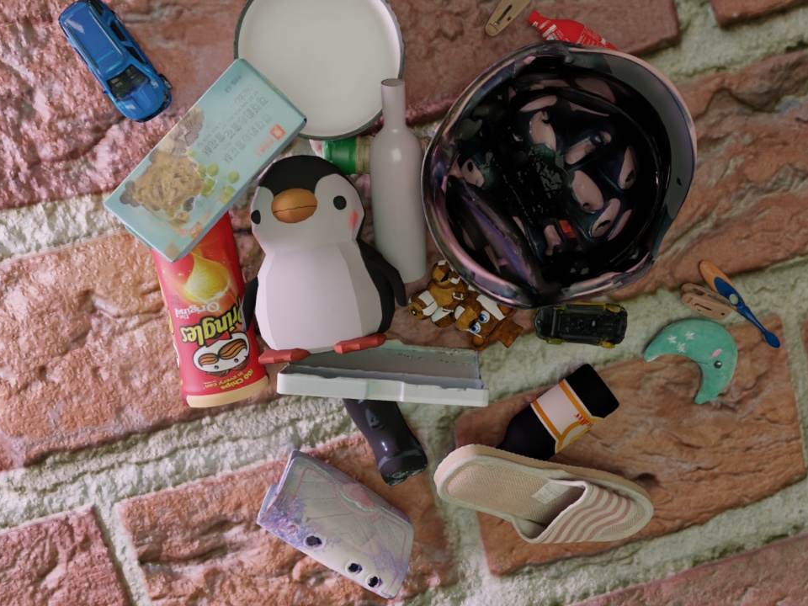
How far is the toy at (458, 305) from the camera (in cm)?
80.0
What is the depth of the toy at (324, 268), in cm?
74.3
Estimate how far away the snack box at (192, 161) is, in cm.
67.3
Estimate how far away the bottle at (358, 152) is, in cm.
76.7
